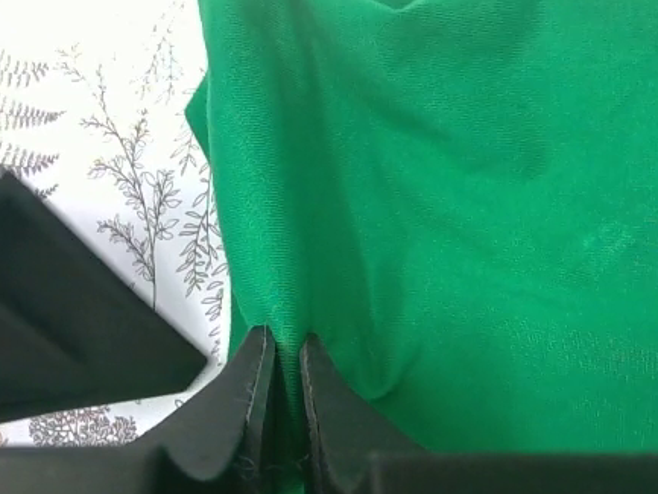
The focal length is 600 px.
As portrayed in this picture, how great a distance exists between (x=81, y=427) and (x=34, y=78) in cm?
14.5

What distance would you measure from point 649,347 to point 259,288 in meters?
0.103

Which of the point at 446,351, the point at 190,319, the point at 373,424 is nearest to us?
the point at 373,424

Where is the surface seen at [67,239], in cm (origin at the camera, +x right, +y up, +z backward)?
(-6.5, 0.2, -14.4)

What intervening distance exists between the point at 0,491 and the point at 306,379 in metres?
0.086

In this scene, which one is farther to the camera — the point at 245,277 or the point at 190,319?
the point at 190,319

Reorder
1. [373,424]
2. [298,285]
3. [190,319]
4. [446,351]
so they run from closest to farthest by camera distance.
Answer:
[373,424], [298,285], [446,351], [190,319]

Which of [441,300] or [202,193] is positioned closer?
[441,300]

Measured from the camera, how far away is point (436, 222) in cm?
17.4

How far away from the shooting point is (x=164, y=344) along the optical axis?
0.163 meters

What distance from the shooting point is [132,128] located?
0.226 m

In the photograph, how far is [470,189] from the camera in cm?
17.1

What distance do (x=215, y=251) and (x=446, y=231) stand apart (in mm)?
83

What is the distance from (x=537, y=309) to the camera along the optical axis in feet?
0.545

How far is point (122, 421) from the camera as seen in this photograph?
8.47 inches

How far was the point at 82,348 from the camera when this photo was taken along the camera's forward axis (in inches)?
5.89

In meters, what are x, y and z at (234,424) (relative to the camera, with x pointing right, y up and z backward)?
(-0.014, -0.026, -0.086)

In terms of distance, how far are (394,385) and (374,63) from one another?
0.297ft

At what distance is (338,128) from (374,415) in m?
0.096

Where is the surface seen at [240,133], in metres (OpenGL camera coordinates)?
(-0.022, 0.029, -0.151)

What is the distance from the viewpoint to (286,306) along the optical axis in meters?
0.145

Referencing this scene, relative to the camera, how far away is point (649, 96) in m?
0.163

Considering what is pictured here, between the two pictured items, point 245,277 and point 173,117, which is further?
point 173,117
